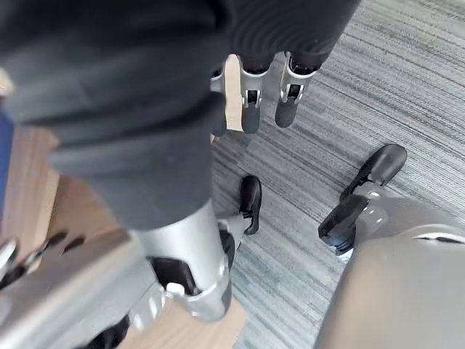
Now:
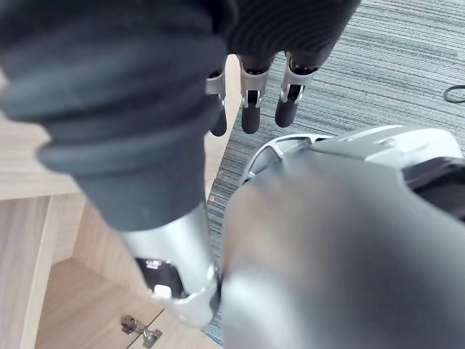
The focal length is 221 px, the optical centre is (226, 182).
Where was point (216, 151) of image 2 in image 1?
hidden
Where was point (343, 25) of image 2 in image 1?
on the gripper
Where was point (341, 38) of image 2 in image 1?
[364, 18]
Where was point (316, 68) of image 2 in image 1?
on the gripper
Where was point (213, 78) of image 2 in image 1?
on the gripper
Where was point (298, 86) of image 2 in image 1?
on the gripper
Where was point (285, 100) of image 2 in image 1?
on the gripper
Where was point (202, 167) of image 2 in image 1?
on the gripper
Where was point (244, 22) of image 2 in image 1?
on the gripper
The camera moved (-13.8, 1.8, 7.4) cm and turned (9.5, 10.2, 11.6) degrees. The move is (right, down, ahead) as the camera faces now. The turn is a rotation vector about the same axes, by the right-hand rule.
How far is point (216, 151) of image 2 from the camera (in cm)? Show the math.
Same point in image 1: hidden, so can't triangulate
Estimated depth ≈ 61.3 cm
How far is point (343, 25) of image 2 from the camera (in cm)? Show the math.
Same point in image 1: it moves with the camera, so can't triangulate
Estimated depth ≈ 7.5 cm
